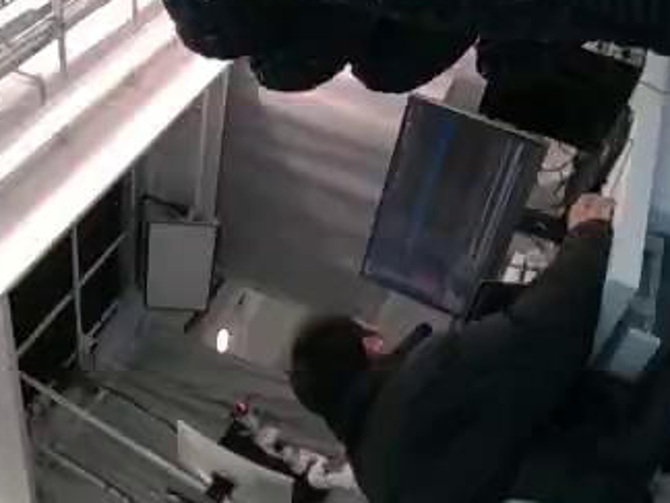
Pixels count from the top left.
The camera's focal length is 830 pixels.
> I need to know: is the seated person at 509,400 over 0.53 m from the camera? (yes/no)
yes
> How far does the surface at 586,417 lie from the point of view of this shot? A rough figure will do. Answer in a sentence.
The distance from the camera to the surface at 586,417 is 1.17 m.
> Judging from the image, how far is the surface at 499,425 from the seated person at 509,400? A rough figure will do. Answer in a sentence.
As the crow flies, the surface at 499,425 to the seated person at 509,400 is 0.04 m.
> Along the viewing direction, how far away is the surface at 499,425? A rough figure will do. Answer in a sentence.
From the viewpoint of this photo, the surface at 499,425 is 1.19 m away.
> quick q: the surface at 439,489 under 3 m from the cam? (yes/no)
yes
> From this vantage point, how far off is the surface at 553,477? A rough figure will do. Answer in a sentence.
The z-distance from the camera to the surface at 553,477 is 1.17 m.
